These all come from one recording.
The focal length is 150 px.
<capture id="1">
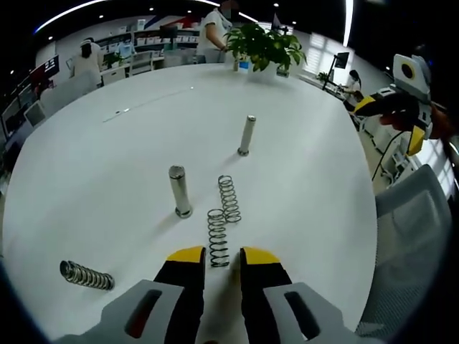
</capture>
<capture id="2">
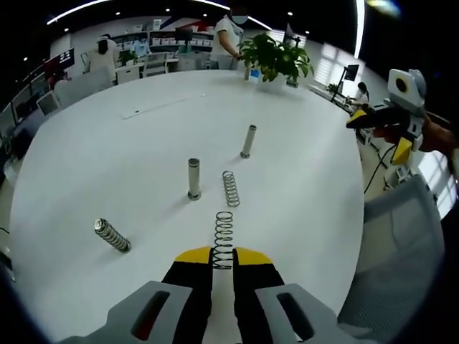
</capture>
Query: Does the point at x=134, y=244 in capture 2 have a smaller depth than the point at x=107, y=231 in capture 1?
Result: No
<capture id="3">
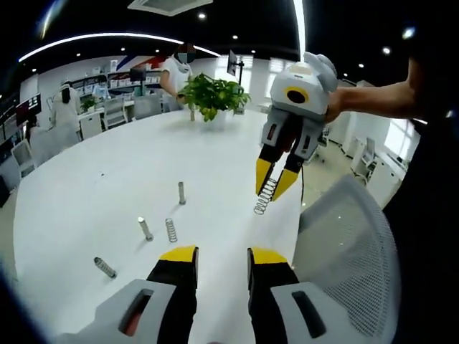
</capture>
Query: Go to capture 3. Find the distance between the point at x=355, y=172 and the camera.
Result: Roughly 97.8 inches
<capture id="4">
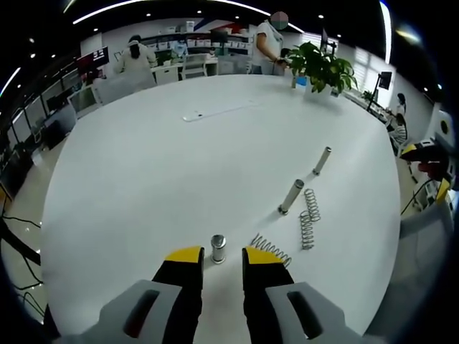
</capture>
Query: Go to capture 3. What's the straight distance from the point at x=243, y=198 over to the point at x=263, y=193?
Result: Roughly 6.9 inches
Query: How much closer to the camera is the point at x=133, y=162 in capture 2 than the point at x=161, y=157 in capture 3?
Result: 11.9 inches
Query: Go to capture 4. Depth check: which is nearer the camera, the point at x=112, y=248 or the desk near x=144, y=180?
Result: The point at x=112, y=248
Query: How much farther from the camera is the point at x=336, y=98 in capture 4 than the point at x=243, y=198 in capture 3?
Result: 20.8 inches
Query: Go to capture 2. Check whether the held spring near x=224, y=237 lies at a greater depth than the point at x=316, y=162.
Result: No
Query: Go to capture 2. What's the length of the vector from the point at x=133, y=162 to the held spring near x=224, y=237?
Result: Roughly 7.2 inches
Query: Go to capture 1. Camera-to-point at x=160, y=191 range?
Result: Roughly 6.1 inches
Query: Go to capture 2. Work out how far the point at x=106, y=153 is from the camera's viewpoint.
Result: Roughly 8.5 inches
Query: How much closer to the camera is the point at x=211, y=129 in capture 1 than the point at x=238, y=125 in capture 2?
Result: 3.5 inches
